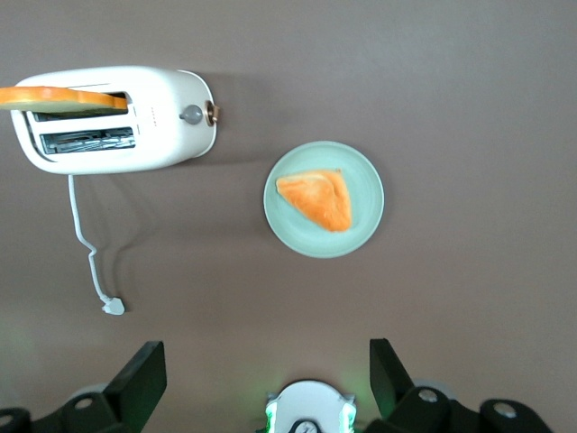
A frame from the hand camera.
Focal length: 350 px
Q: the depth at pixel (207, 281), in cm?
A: 68.0 cm
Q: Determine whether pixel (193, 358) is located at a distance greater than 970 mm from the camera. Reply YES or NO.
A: NO
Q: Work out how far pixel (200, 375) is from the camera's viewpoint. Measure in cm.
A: 75.6 cm
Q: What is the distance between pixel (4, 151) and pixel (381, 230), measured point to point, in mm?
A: 703 mm
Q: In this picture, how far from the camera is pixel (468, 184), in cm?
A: 57.4 cm
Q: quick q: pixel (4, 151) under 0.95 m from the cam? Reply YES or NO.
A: YES
